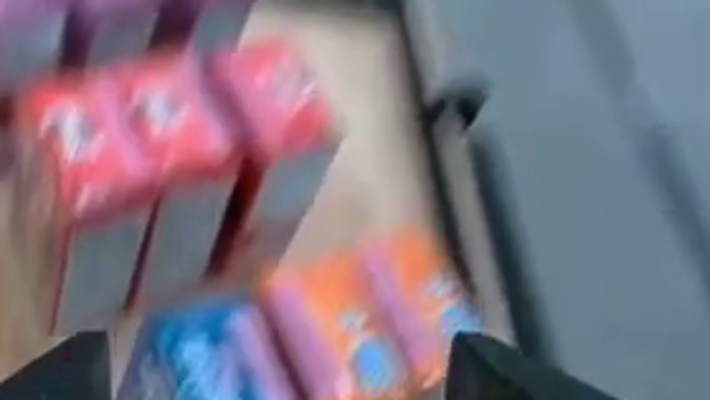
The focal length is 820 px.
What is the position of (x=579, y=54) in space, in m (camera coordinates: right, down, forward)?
(0.602, -0.402, 2.439)

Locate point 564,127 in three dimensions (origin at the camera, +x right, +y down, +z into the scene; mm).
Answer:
(514, -181, 2223)

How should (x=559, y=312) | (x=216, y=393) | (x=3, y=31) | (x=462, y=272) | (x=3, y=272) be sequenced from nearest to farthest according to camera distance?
(x=216, y=393) < (x=3, y=31) < (x=3, y=272) < (x=462, y=272) < (x=559, y=312)

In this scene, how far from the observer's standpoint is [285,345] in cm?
31.4

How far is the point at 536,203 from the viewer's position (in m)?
2.02

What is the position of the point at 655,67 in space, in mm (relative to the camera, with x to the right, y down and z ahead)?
(831, -375, 2534)

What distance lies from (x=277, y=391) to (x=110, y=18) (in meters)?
0.21

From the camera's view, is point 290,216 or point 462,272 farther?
point 462,272

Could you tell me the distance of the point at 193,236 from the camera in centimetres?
41.2

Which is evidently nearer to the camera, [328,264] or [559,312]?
[328,264]

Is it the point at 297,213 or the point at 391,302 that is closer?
the point at 391,302

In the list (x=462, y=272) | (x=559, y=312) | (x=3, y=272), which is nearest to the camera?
(x=3, y=272)

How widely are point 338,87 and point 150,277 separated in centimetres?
41.8

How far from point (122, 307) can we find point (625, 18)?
96.70 inches

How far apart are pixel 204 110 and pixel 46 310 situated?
143 millimetres

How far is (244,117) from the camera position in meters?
0.37

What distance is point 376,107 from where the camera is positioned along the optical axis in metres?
0.81

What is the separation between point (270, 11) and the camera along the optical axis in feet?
2.74

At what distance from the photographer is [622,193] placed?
2145mm

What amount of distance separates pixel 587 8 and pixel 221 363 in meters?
2.48

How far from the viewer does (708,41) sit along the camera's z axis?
271.3 centimetres

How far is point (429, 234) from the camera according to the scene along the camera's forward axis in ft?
2.39

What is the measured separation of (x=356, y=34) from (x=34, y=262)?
0.53m
